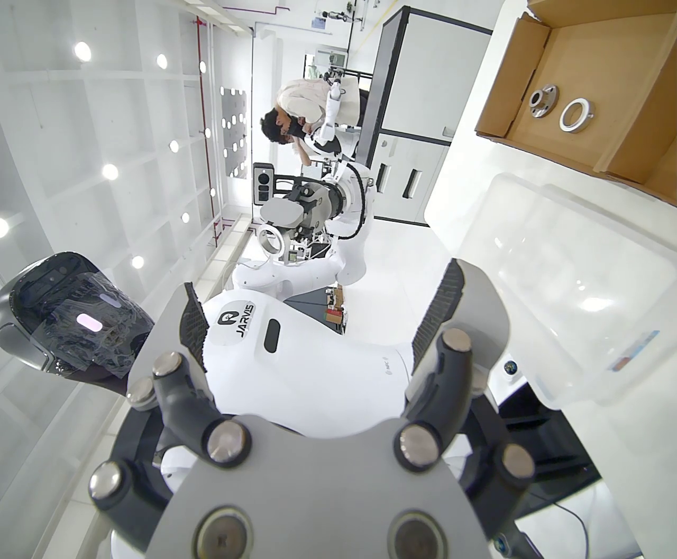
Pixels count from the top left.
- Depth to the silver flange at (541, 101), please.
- About 0.406 meters.
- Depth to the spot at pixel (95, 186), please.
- About 3.349 meters.
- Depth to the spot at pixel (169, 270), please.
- About 4.961 meters.
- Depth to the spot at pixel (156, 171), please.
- About 4.387 meters.
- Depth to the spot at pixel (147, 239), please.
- About 4.397 meters.
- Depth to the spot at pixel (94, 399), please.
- About 3.611 meters.
